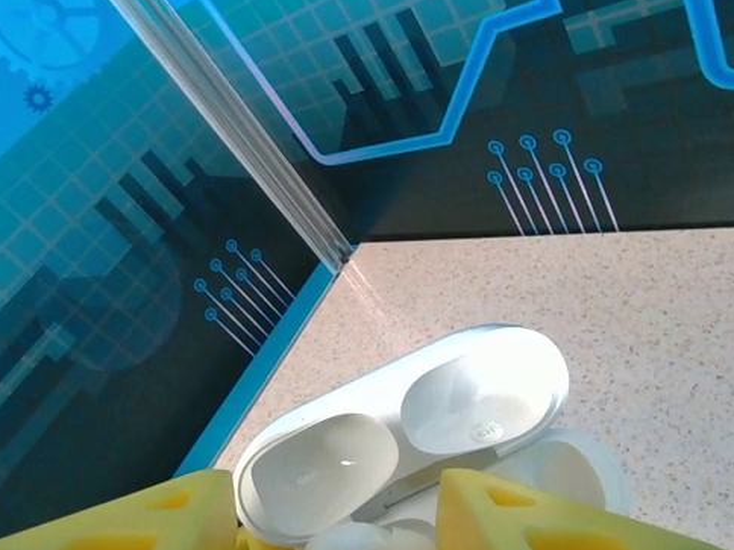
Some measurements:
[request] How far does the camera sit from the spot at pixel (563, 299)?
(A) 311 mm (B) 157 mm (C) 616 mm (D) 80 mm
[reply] (C)
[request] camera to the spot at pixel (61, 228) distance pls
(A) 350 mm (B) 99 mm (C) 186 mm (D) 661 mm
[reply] (D)
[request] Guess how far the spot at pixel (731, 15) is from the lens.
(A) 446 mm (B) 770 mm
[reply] (A)
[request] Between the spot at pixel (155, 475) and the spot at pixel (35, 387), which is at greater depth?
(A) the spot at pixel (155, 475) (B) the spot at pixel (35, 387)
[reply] (A)
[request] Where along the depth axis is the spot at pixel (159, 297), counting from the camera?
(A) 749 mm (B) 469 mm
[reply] (A)
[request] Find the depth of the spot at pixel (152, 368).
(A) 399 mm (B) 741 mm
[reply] (B)
